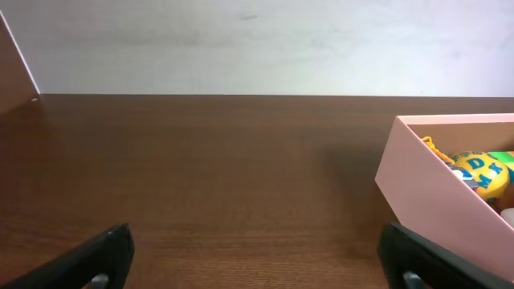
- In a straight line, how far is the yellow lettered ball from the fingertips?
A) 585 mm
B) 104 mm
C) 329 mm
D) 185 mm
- C)
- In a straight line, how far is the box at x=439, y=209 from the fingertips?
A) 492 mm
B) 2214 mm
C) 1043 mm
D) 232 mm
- D)
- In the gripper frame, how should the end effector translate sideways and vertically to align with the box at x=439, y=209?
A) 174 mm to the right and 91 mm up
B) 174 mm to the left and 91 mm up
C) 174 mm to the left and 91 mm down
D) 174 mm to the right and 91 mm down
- D)
